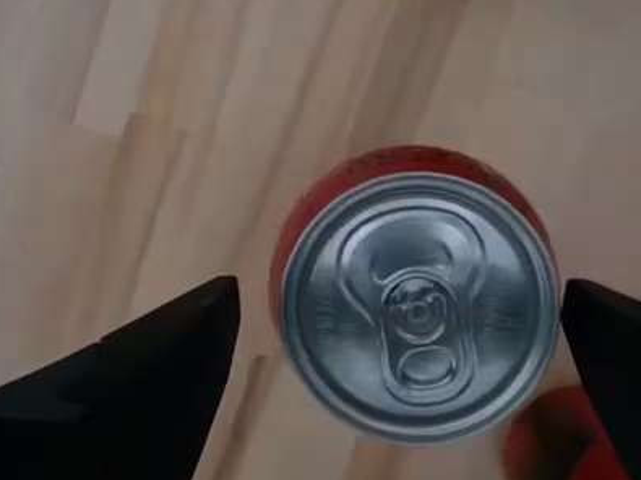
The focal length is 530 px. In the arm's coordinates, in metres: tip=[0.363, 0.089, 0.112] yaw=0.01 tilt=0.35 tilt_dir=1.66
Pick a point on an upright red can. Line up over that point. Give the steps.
Upright red can: pixel (416, 312)
Where the gripper would land: (407, 305)
Offset right in the picture: about 0.002 m
Offset up in the picture: about -0.001 m
Picture right, in the arm's axes = (cos(yaw), sin(yaw)) = (cos(0.01), sin(0.01)) = (1.000, 0.010)
Picture up, in the arm's axes = (-sin(yaw), cos(yaw)) = (-0.010, 1.000)
Move = offset right * picture right + offset up * picture up = 0.002 * (1.000, 0.010) + (-0.001) * (-0.010, 1.000) = (0.002, -0.001) m
Target = tip + move = (0.363, 0.089) + (0.002, -0.001) = (0.365, 0.088) m
Distance to move = sqrt(0.002^2 + (-0.001)^2) = 0.002 m
Lined up before the move (within 0.02 m)? 0.002 < 0.02, so yes
